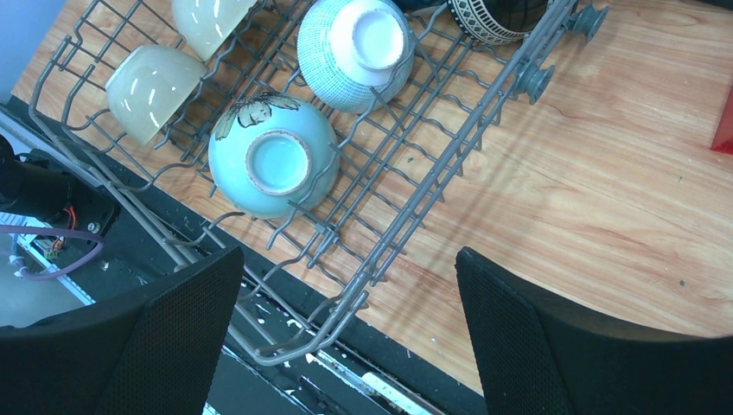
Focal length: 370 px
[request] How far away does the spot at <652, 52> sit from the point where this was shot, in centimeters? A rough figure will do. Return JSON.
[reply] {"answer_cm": 32}
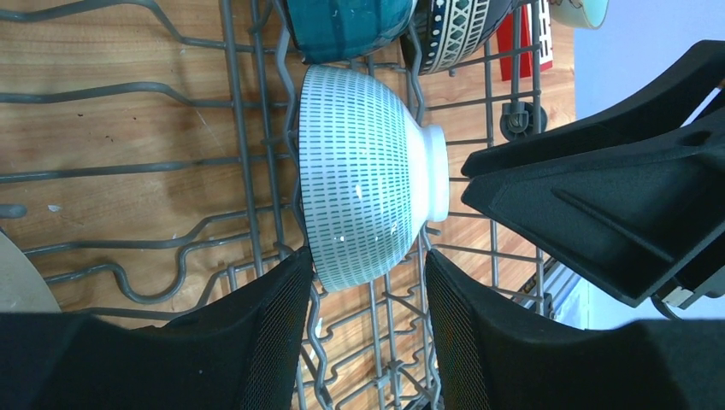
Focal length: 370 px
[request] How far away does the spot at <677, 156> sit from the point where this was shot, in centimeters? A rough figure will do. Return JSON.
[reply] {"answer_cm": 12}
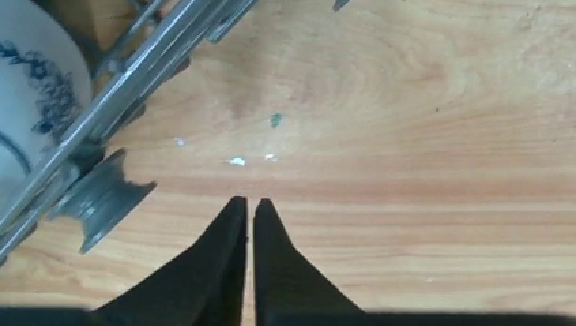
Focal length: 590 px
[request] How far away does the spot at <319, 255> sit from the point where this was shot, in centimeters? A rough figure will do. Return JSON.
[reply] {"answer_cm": 25}
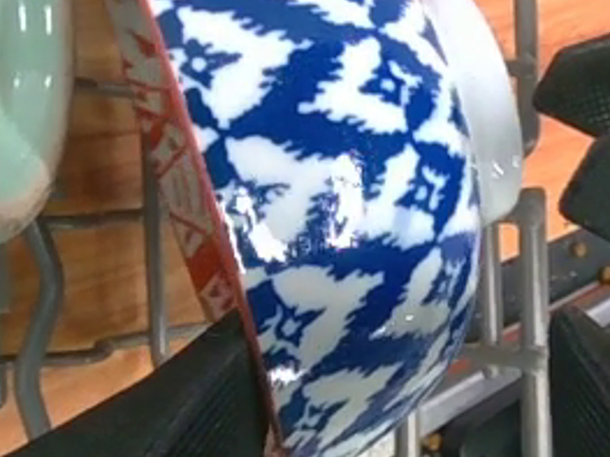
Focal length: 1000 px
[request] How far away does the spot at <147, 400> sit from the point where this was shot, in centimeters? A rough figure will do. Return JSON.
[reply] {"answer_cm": 11}
